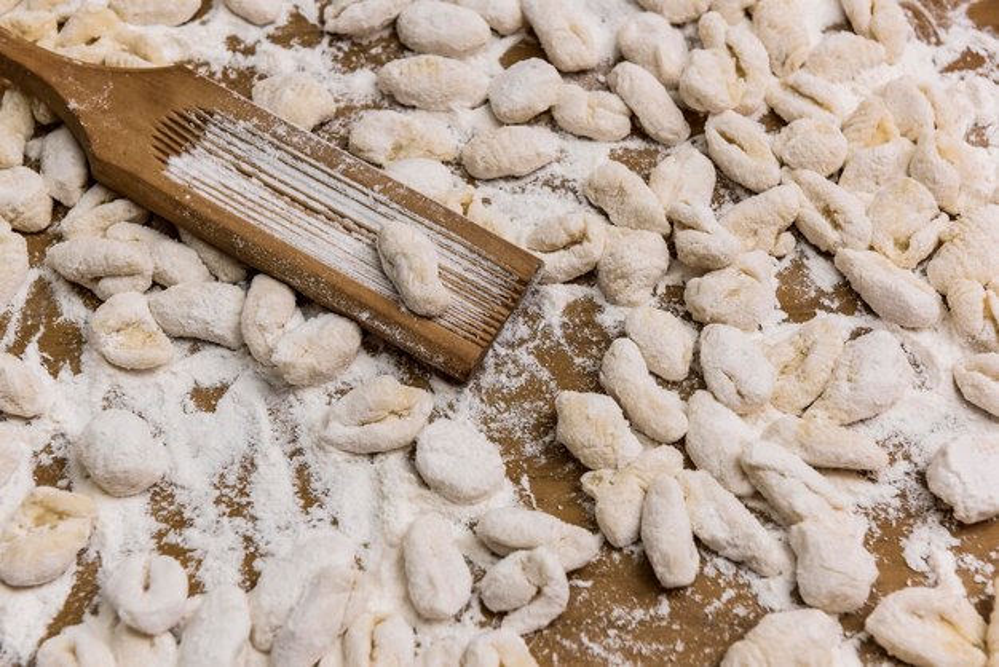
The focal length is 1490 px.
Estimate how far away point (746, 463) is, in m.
0.430
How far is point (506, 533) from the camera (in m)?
0.420
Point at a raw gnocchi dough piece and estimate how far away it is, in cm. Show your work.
Location: (537, 535)
Edges: (477, 524), (599, 549)
Apparent span = √((599 − 477)² + (549 − 524)²) = 125 px
Actual span ≈ 3.5 cm
Distance = focal length × actual span / apparent span = 1490 × 3.5 / 125 = 41.7 cm
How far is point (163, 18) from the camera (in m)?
0.499
